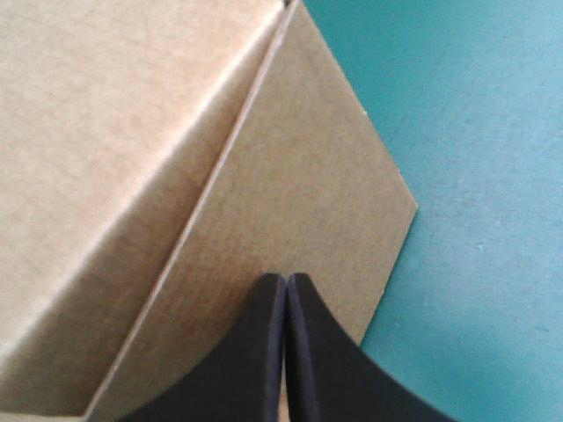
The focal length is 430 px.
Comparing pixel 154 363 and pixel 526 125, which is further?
pixel 526 125

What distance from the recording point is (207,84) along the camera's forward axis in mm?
87

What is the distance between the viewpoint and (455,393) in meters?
0.221

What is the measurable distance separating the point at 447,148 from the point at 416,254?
6.8 cm

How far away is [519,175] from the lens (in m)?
0.243

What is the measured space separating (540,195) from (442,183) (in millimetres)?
49

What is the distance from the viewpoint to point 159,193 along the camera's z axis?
0.275 feet

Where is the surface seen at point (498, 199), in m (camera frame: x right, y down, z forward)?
(0.121, 0.005, 0.243)

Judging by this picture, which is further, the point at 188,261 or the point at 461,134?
the point at 461,134

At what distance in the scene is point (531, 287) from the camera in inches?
8.79

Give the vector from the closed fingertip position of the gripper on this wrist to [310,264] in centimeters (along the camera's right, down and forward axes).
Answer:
(0.9, -0.7, 2.7)

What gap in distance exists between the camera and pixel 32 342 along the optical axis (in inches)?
2.89

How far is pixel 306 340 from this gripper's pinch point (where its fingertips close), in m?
0.038

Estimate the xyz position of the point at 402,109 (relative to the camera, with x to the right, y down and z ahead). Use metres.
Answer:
(0.079, -0.053, 0.282)

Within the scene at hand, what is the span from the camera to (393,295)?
0.810ft

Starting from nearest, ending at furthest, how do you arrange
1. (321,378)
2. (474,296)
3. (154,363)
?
(321,378) < (154,363) < (474,296)

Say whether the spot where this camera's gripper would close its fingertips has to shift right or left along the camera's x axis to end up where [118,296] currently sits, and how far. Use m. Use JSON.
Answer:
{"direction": "left", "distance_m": 0.033}

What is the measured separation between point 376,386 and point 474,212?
20.0cm

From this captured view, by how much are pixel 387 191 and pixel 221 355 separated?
12.8 cm

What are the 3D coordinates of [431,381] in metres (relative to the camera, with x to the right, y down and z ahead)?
(0.078, 0.099, 0.226)

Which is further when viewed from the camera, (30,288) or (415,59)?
(415,59)

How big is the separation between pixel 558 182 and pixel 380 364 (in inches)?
5.38

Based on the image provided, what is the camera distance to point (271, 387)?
0.226 feet

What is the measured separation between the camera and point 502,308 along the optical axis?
225 millimetres

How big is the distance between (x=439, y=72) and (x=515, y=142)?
66 millimetres

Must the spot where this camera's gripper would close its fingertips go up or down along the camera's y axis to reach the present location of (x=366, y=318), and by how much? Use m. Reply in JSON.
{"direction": "down", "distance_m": 0.036}

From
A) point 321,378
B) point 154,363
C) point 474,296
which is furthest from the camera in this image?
point 474,296
